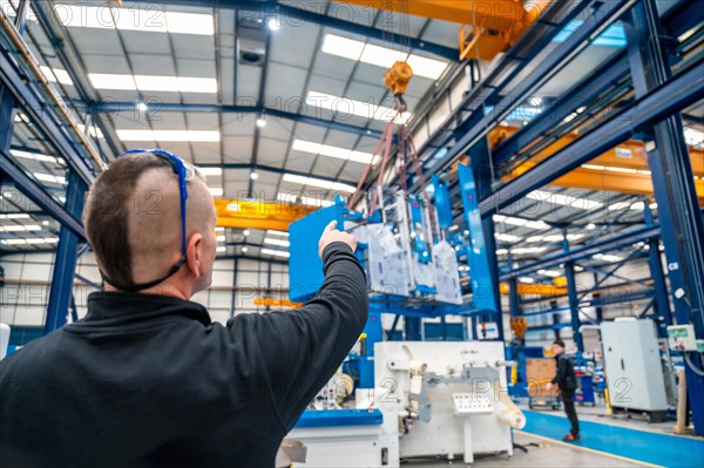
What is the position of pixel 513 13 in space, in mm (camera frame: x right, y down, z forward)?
(2358, -3224, 6488)

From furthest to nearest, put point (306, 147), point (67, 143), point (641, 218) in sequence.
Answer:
point (641, 218), point (306, 147), point (67, 143)

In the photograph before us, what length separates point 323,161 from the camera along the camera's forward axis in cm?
1328

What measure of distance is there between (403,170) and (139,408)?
18.0ft

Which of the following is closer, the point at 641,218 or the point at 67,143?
the point at 67,143

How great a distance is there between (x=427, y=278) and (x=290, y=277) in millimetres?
1383

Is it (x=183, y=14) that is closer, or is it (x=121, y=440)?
(x=121, y=440)

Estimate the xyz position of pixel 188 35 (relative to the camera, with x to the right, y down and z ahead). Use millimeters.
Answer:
(-3157, -3824, 8562)

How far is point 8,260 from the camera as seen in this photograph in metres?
22.0

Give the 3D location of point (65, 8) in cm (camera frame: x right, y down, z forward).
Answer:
(-499, -392, 773)

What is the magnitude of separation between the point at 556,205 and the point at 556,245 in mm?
5341

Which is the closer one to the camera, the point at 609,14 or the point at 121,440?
the point at 121,440

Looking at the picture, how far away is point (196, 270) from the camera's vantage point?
80 cm

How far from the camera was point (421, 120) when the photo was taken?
1075 cm

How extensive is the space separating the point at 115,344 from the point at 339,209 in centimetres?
306

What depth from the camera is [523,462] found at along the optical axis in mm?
4746

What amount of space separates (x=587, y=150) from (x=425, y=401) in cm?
379

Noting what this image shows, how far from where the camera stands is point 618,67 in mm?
6758

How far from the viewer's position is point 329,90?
32.9 feet

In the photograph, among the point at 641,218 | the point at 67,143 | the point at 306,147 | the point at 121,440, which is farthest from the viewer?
the point at 641,218

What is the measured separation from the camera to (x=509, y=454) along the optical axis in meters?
4.95

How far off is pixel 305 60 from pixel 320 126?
2.37 meters

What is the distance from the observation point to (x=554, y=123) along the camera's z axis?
7465 mm
